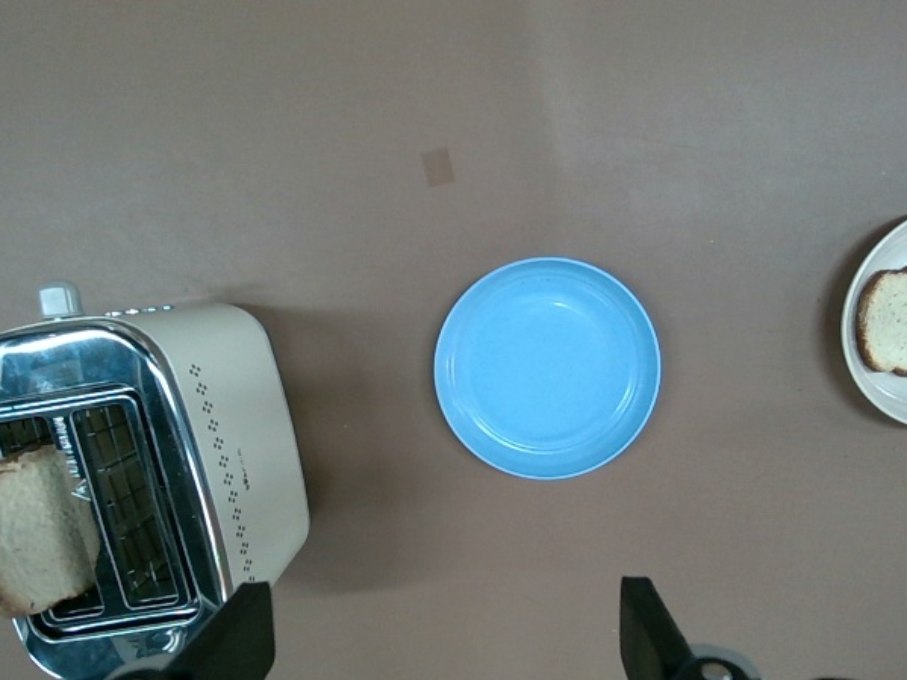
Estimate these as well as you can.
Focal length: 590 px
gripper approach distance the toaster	20.4 cm
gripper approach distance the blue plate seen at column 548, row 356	37.1 cm
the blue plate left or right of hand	right
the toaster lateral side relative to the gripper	left
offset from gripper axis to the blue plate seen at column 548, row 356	right by 6.4 cm; up by 4.2 cm
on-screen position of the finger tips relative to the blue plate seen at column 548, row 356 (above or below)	below
